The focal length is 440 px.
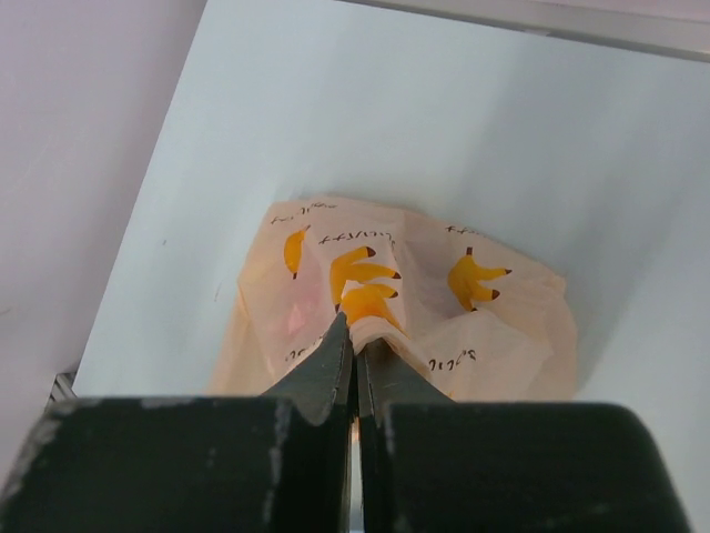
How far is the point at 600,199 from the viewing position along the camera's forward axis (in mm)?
347

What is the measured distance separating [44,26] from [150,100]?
0.506 ft

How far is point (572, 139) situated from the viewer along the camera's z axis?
36.1cm

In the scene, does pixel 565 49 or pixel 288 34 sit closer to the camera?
pixel 565 49

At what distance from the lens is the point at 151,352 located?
2.083 ft

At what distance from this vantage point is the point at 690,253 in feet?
1.029

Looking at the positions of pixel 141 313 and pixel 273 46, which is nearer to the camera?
pixel 273 46

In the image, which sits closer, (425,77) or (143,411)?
(143,411)

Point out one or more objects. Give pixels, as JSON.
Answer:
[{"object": "bag", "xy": [488, 322]}]

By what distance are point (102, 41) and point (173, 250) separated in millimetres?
300

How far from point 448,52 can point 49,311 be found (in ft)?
2.360

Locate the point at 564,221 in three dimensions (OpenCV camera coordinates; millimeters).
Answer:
(170, -40, 360)

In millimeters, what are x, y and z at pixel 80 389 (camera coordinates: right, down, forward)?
(-477, 204, 731)

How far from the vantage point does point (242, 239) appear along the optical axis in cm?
55.3

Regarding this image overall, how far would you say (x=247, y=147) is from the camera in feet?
1.843

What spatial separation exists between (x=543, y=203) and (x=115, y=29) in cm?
61.0

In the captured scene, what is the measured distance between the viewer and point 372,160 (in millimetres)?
462

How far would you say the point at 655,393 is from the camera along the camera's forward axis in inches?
12.49
